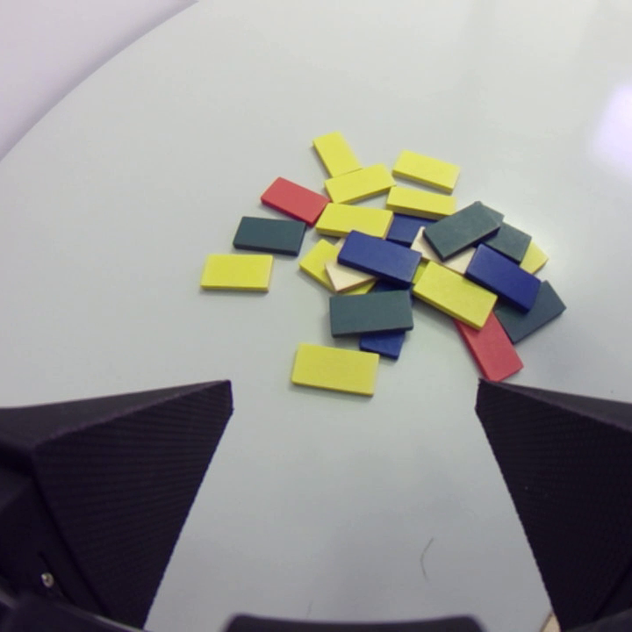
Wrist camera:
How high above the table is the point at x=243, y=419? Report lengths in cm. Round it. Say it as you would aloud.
zero centimetres
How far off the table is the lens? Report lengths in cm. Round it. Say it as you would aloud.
twenty centimetres
